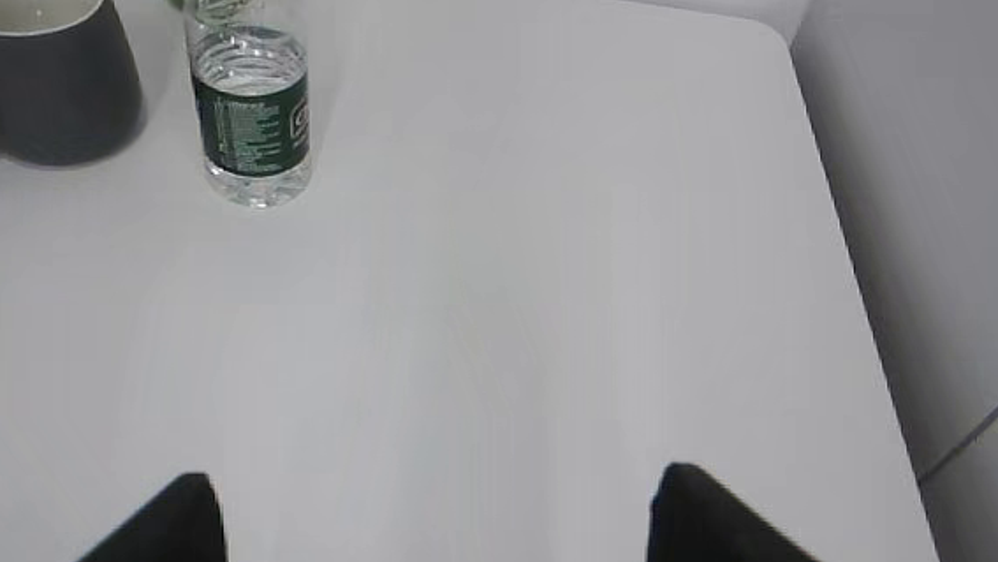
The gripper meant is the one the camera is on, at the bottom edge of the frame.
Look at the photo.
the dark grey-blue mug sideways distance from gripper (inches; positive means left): +7.0
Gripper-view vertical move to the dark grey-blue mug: up
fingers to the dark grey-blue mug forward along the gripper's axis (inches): 12.7
